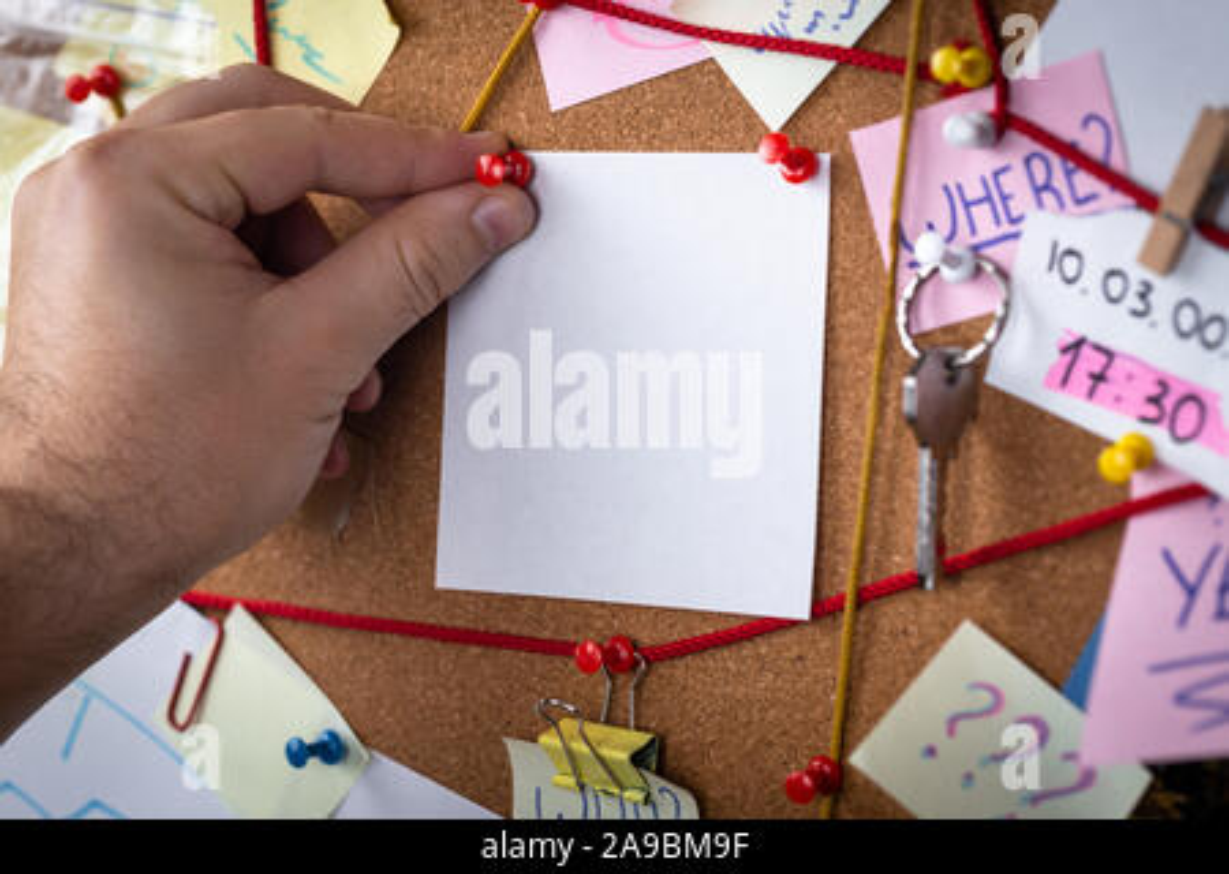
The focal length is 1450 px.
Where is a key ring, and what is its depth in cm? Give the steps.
Location: (990, 331)
Opposite edges: (897, 318), (1009, 307)
Size in pixels = √((1009 - 897)² + (318 - 307)²) = 113 px
Actual size ≈ 2.4 cm
Depth = focal length × actual size / size in pixels = 1450 × 2.4 / 113 = 30.8 cm
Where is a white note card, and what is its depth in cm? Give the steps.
Location: (640, 389)
Opposite edges: (585, 596), (711, 154)
Size in pixels = √((711 - 585)² + (596 - 154)²) = 460 px
Actual size ≈ 10.9 cm
Depth = focal length × actual size / size in pixels = 1450 × 10.9 / 460 = 34.4 cm
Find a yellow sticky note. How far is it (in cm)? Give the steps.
Location: (263, 730)
Opposite edges: (208, 654), (318, 818)
Size in pixels = √((318 - 208)² + (818 - 654)²) = 197 px
Actual size ≈ 5.4 cm
Depth = focal length × actual size / size in pixels = 1450 × 5.4 / 197 = 39.7 cm
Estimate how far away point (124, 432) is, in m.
0.327
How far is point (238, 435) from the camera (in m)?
0.333
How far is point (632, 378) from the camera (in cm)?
34.7
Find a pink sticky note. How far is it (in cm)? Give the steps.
Location: (992, 178)
Opposite edges: (886, 252), (1110, 94)
Size in pixels = √((1110 - 886)² + (252 - 94)²) = 274 px
Actual size ≈ 5.9 cm
Depth = focal length × actual size / size in pixels = 1450 × 5.9 / 274 = 31.2 cm
